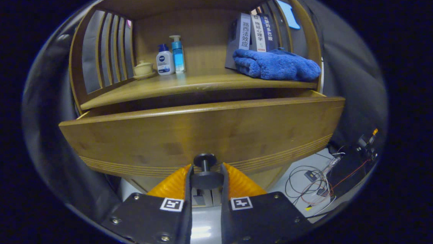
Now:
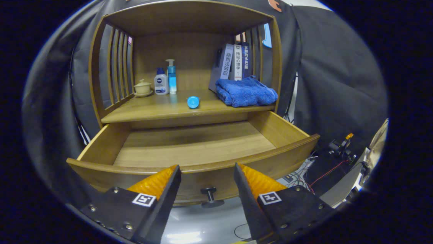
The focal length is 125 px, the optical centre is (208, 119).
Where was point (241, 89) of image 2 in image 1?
[272, 54]
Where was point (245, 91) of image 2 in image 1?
[278, 57]
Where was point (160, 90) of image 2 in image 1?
[164, 69]
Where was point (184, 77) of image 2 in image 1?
[194, 55]
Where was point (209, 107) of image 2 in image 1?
[226, 79]
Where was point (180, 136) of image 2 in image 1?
hidden
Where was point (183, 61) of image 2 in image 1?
[192, 39]
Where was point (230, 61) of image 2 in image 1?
[249, 31]
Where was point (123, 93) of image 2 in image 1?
[119, 76]
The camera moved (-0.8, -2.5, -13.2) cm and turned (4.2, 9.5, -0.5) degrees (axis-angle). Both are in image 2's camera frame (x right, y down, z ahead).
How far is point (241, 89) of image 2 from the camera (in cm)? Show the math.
In image 1: (272, 54)
Lens distortion: too large to triangulate
Estimated depth ~ 33.7 cm
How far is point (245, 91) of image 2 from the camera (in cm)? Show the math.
In image 1: (278, 57)
Lens distortion: too large to triangulate
Estimated depth ~ 33.0 cm
